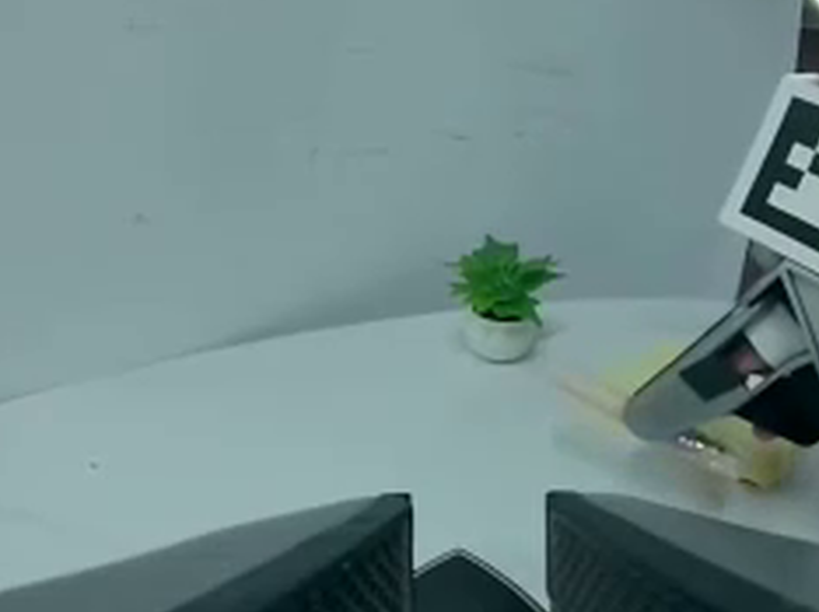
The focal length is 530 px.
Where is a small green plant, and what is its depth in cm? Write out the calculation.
Location: (495, 285)
Opposite edges: (457, 263), (537, 296)
Span in pixels = sqrt((537 - 457)^2 + (296 - 263)^2) = 87 px
Real span ≈ 7.6 cm
Distance from the camera = focal length * real span / span in pixels = 530 * 7.6 / 87 = 46.3 cm
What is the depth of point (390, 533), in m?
0.093
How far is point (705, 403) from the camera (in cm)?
22.1
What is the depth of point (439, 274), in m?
0.617
